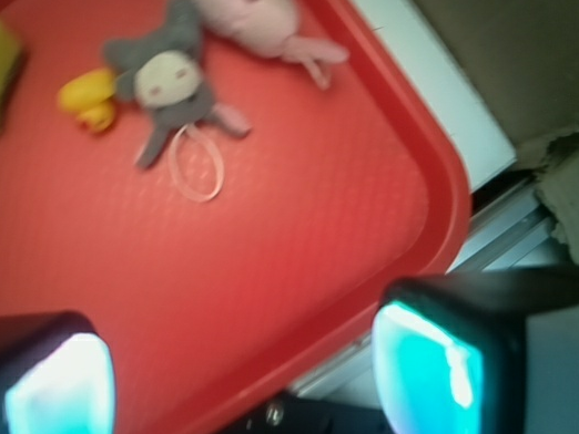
Please report the distance between the lens and the grey plush mouse at column 169, row 78. Tell me briefly. It's about 0.178 m away.
How far is the red tray at column 329, row 221 from me, looking through this camera? Tell me briefly. Estimated at 0.212 m.
I'd like the distance from the camera to pixel column 321, row 92. Tell me briefly. Roughly 0.213 m from the viewpoint.
How far is the red tray at column 329, row 221 from the grey plush mouse at column 169, row 78? Tell me briefly. I'd say 0.117 m.
